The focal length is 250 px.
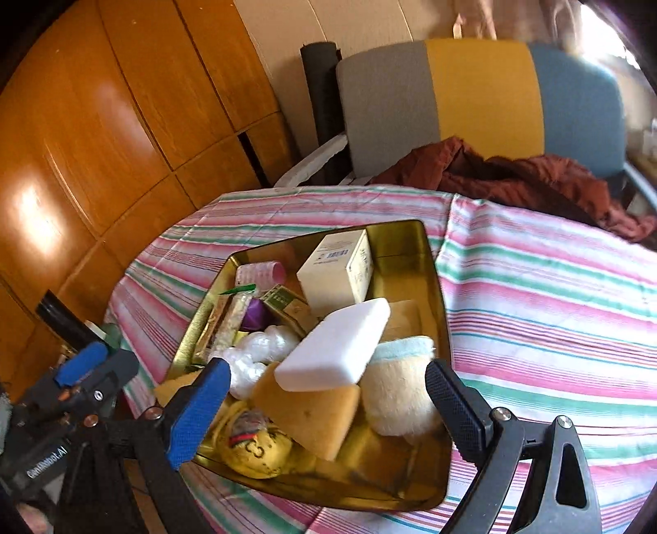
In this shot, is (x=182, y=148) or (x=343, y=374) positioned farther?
(x=182, y=148)

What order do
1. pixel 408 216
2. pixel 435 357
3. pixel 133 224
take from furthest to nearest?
pixel 133 224 → pixel 408 216 → pixel 435 357

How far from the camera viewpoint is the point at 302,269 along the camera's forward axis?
9.40 inches

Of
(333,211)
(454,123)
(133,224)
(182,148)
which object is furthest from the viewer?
(182,148)

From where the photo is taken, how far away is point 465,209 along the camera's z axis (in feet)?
1.140

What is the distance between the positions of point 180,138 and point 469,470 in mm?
1211

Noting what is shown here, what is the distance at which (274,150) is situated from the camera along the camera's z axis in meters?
1.199

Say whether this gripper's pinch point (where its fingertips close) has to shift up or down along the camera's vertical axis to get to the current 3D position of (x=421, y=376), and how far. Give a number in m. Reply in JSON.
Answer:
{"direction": "down", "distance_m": 0.022}

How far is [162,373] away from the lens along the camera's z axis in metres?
0.307

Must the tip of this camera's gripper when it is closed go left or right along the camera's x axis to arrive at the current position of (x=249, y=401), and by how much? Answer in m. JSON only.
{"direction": "left", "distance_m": 0.067}

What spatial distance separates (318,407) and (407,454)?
9.0 centimetres

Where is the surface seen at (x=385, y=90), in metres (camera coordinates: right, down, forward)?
(0.210, -0.713, 0.689)

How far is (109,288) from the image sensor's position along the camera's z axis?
65.8cm

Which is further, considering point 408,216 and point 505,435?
point 408,216

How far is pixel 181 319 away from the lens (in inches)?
15.10

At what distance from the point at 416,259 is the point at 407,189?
20.4 cm

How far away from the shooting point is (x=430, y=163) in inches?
17.97

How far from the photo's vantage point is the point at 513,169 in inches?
14.30

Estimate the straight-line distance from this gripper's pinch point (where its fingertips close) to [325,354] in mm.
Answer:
18

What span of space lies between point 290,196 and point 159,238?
0.535 metres

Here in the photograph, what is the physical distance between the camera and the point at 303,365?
144 millimetres

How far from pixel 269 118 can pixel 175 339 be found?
126.1 cm

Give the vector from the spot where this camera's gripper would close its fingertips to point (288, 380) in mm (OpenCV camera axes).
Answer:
(-26, 21, 20)

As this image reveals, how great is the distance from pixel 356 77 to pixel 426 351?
1.009 m

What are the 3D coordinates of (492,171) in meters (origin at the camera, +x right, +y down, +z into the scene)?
(0.341, -0.238, 0.398)

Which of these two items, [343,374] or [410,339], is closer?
[343,374]

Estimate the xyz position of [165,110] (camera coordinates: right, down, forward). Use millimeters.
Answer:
(-643, -704, 659)
